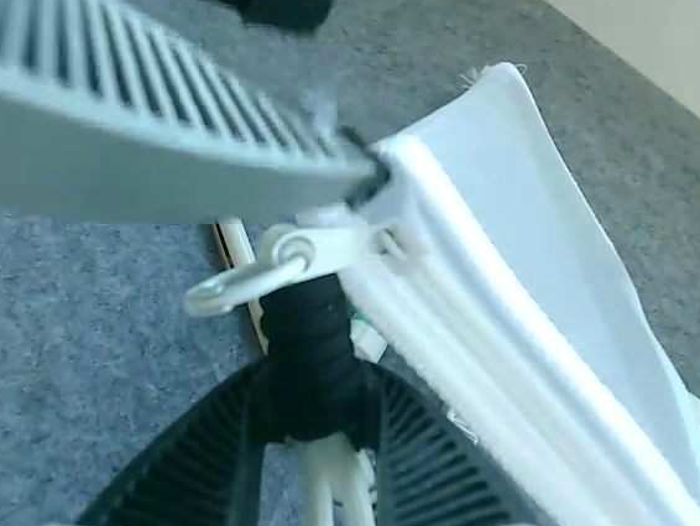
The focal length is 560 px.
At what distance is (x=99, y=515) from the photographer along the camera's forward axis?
7.9 centimetres

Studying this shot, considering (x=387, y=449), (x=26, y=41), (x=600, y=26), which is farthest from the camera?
(x=600, y=26)

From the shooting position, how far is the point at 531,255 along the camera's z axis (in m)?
0.301

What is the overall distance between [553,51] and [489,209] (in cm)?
20.7

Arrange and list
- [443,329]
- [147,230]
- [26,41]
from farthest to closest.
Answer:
[147,230] → [443,329] → [26,41]

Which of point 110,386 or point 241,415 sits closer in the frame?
point 241,415

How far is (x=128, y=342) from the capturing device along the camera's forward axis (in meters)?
0.225

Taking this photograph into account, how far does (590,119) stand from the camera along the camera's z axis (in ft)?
1.309

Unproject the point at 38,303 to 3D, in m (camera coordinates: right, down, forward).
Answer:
(-0.125, 0.016, 0.225)

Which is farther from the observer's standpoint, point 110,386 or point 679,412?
point 679,412

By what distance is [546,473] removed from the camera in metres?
0.127

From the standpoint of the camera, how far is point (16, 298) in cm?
22.4

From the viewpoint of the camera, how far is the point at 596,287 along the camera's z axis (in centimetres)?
30.0

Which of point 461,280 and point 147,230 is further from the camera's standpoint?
point 147,230

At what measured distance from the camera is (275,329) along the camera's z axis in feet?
0.367

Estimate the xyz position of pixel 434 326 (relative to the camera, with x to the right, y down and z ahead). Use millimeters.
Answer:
(18, 14, 120)

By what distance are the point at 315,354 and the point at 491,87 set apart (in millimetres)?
323

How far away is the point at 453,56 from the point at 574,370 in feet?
1.094

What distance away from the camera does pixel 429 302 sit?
0.118 m

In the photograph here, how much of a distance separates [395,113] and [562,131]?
0.121m

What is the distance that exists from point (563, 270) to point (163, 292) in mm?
203

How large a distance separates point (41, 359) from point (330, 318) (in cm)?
15.4

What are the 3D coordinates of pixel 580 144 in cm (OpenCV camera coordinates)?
(15.6, -8.1, 37.9)
